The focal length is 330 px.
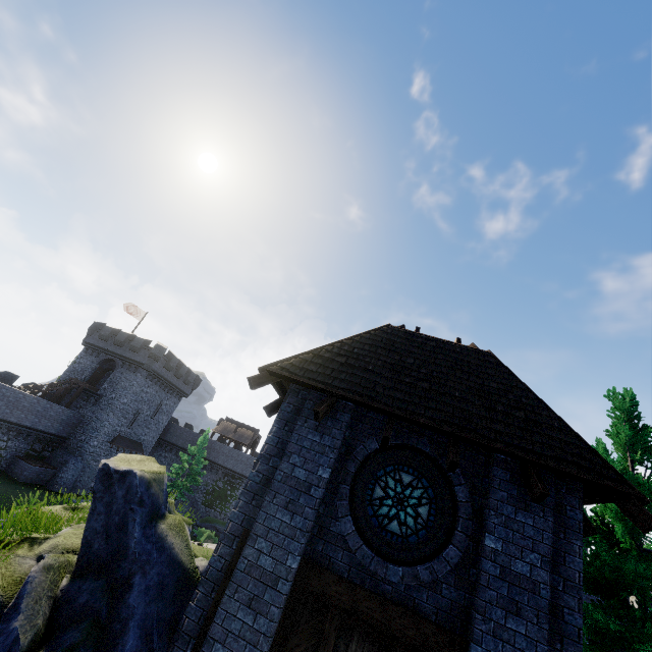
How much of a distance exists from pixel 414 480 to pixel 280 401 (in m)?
3.68

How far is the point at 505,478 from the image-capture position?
5.92m

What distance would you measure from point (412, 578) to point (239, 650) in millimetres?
2936

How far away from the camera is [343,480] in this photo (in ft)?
21.0

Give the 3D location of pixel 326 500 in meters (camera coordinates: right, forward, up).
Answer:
(0.01, 6.29, -3.37)

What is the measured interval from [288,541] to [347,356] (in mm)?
4037

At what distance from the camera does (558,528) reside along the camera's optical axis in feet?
18.5

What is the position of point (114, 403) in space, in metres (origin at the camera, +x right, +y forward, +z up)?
(-23.83, 36.75, -8.79)

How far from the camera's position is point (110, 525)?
6.25 metres

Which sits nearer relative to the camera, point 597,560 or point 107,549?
point 107,549

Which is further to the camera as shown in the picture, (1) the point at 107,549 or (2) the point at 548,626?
(1) the point at 107,549

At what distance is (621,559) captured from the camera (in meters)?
6.76

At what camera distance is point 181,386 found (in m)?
45.2

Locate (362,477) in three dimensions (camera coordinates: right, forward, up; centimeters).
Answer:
(72, 652, -302)

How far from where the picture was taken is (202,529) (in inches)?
1395

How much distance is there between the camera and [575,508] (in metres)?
5.75

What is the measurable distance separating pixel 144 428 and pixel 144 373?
780 centimetres

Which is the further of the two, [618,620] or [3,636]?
[618,620]

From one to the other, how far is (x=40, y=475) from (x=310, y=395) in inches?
1518

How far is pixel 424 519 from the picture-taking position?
6227 millimetres

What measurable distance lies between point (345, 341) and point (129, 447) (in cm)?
4119

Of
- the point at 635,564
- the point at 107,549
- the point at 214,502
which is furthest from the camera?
the point at 214,502

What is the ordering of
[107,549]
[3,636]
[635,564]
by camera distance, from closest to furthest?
[3,636] < [107,549] < [635,564]
